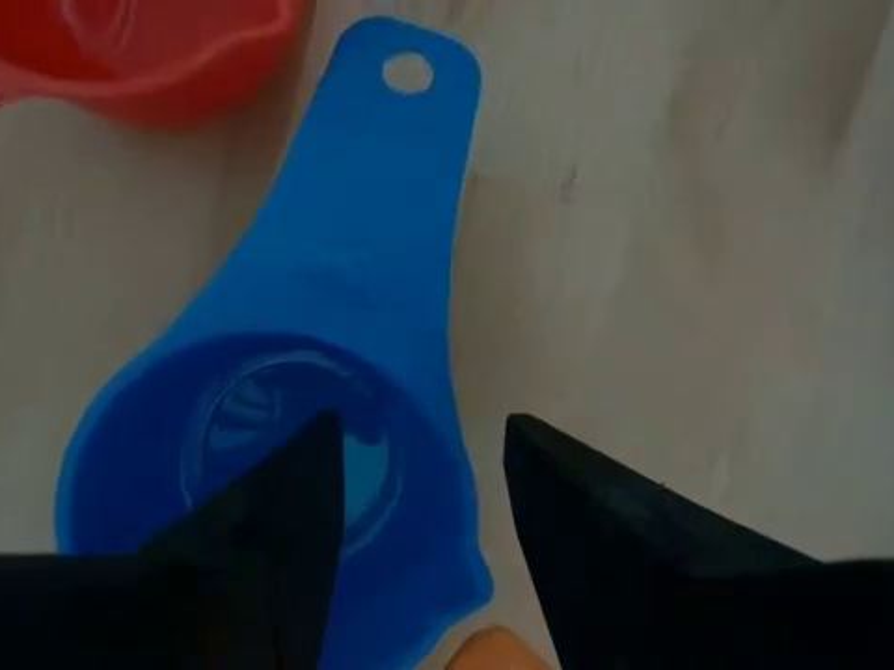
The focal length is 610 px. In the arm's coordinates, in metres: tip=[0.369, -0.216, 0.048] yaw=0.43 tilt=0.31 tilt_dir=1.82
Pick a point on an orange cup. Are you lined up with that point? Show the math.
Orange cup: pixel (0, 53)
Going straight down, the gripper lands at: (411, 407)
Offset right in the picture: about -0.077 m
Offset up in the picture: about 0.072 m
Picture right, in the arm's axes = (cos(yaw), sin(yaw)) = (cos(0.43), sin(0.43)) = (0.909, 0.417)
Picture up, in the arm's axes = (-sin(yaw), cos(yaw)) = (-0.417, 0.909)
Move = offset right * picture right + offset up * picture up = -0.077 * (0.909, 0.417) + 0.072 * (-0.417, 0.909) = (-0.100, 0.033) m
Goal = tip + move = (0.369, -0.216) + (-0.100, 0.033) = (0.269, -0.183) m
Distance to move = sqrt((-0.100)^2 + 0.033^2) = 0.105 m
Lined up (within 0.02 m)? 0.105 >= 0.02, so no
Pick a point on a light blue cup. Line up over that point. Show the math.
Light blue cup: pixel (159, 436)
Going straight down, the gripper lands at: (411, 407)
Offset right in the picture: about -0.054 m
Offset up in the picture: about 0.000 m
Picture right, in the arm's axes = (cos(yaw), sin(yaw)) = (cos(0.43), sin(0.43)) = (0.909, 0.417)
Picture up, in the arm's axes = (-sin(yaw), cos(yaw)) = (-0.417, 0.909)
Move = offset right * picture right + offset up * picture up = -0.054 * (0.909, 0.417) + 0.000 * (-0.417, 0.909) = (-0.049, -0.023) m
Goal = tip + move = (0.369, -0.216) + (-0.049, -0.023) = (0.320, -0.239) m
Distance to move = sqrt((-0.049)^2 + (-0.023)^2) = 0.054 m
Lined up before moving (within 0.02 m)? 0.054 >= 0.02, so no
